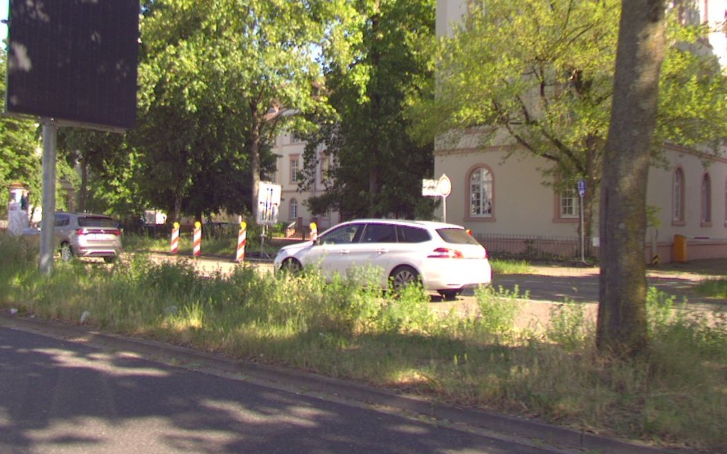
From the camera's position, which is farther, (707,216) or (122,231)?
(707,216)

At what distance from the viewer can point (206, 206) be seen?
134ft

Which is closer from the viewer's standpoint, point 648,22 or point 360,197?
point 648,22

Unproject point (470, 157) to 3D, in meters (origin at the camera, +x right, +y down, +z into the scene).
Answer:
(4.59, -2.97, 30.28)

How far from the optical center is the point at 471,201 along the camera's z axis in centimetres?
3050

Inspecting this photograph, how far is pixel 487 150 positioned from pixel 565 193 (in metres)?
5.61

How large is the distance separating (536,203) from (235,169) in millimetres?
18706

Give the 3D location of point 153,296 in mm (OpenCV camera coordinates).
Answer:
(-2673, 865, 8384)

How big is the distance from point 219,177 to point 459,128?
18.9m

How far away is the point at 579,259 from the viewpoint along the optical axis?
2406 cm

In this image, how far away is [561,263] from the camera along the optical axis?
24488 mm

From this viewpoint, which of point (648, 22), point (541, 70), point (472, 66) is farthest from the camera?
point (541, 70)

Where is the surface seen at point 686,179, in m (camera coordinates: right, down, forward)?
(13.15, -1.95, 29.74)

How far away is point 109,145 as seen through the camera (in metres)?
37.2

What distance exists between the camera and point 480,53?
2217 centimetres

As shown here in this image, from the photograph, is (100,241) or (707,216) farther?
(707,216)

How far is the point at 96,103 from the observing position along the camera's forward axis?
34.9ft

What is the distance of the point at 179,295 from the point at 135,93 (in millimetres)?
4474

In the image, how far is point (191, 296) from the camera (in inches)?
346

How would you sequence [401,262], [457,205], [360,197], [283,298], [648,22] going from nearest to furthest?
[648,22] → [283,298] → [401,262] → [457,205] → [360,197]

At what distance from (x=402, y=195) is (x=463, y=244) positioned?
69.6 ft

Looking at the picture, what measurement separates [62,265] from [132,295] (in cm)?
409

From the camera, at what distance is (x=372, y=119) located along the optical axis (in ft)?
108
